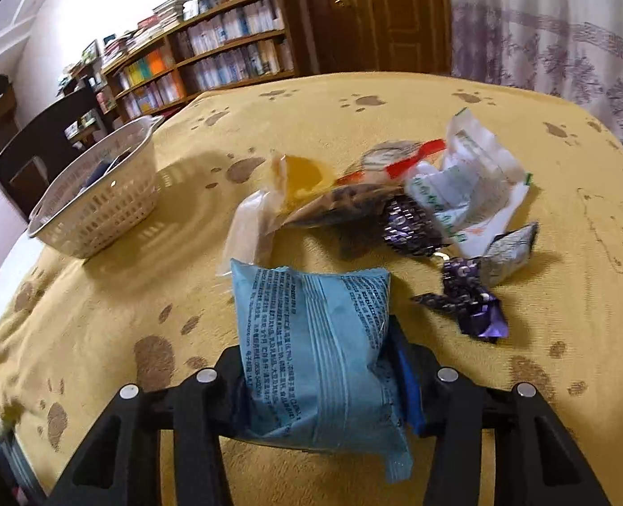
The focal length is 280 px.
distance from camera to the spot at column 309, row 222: 14 cm
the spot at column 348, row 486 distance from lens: 8 cm
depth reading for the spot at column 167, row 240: 21 cm
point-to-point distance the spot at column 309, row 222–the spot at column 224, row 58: 174 cm
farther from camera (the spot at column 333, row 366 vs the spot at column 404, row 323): the spot at column 404, row 323
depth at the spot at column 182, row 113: 42 cm
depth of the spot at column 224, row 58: 131 cm
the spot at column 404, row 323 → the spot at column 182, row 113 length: 50 cm
